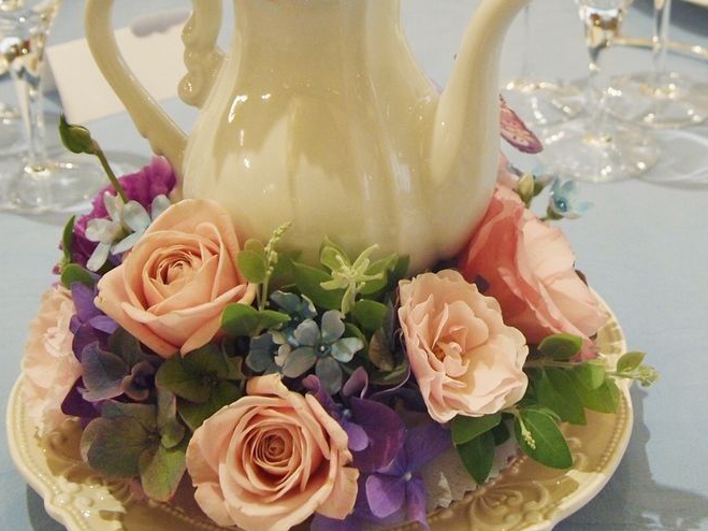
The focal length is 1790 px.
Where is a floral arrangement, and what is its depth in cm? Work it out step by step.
Location: (315, 360)
Endpoints: (27, 352), (654, 373)
Apparent span = √((654 - 27)² + (373 - 352)²) = 627 px
Real span ≈ 27.5 cm
Distance = focal length · real span / apparent span = 1790 · 27.5 / 627 = 78.5 cm
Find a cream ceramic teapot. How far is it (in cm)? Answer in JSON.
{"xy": [312, 58], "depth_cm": 80.5}
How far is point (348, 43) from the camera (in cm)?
80.5
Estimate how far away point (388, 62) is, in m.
0.819
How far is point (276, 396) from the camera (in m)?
0.766
